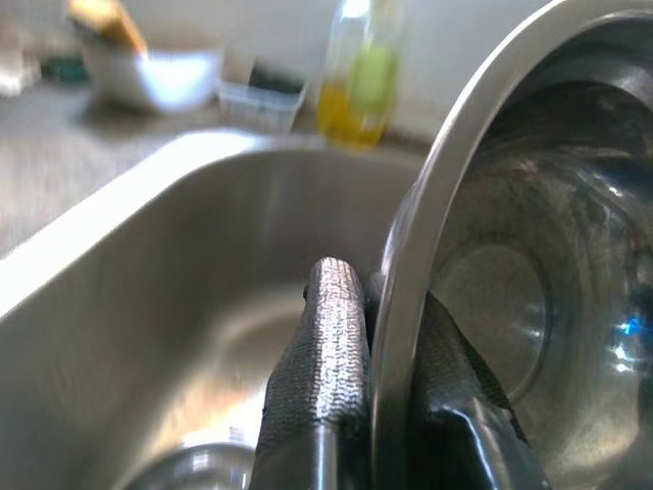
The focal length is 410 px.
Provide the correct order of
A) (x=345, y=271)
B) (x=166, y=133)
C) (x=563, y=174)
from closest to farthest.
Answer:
(x=345, y=271) < (x=563, y=174) < (x=166, y=133)

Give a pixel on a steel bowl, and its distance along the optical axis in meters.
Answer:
[511, 265], 0.137 meters

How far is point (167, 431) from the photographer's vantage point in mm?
333

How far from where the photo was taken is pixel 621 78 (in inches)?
4.30

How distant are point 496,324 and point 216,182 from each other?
0.893ft

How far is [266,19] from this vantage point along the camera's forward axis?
1.382 feet

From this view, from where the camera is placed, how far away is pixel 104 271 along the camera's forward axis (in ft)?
0.84

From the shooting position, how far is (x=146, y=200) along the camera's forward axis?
0.936 feet

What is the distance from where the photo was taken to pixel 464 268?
130mm

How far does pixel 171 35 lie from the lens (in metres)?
0.45

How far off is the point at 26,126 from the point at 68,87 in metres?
0.09

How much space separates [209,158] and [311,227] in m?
0.13

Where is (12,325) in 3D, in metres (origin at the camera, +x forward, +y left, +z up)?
(0.199, 0.153, -0.041)

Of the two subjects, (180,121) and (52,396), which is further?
(180,121)

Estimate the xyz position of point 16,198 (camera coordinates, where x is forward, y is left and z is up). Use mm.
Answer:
(263, 199, 27)

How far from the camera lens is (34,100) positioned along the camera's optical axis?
14.98 inches

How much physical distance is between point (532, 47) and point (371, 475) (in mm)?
73

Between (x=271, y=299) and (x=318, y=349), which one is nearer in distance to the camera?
(x=318, y=349)
